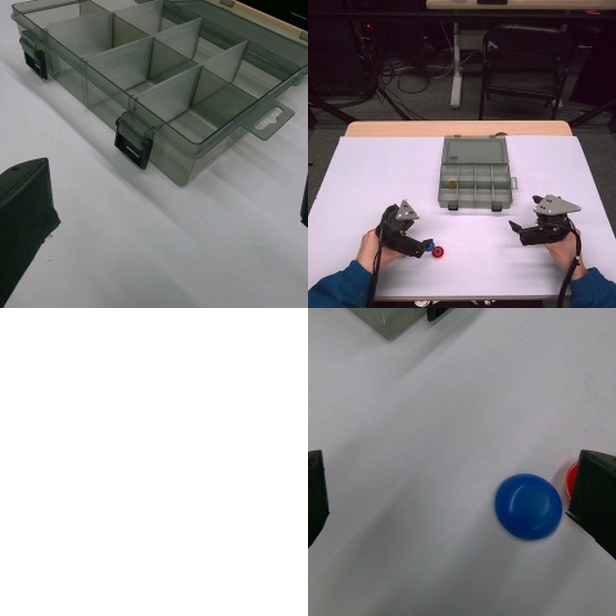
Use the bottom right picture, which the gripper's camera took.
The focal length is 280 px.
**Question:** From this photo, how wide is the blue button at pixel (x=529, y=506), in cm?
**Answer:** 2.8 centimeters

**Question:** Estimate depth: the blue button at pixel (x=529, y=506). Measure in cm.
**Answer:** 11.8 centimeters

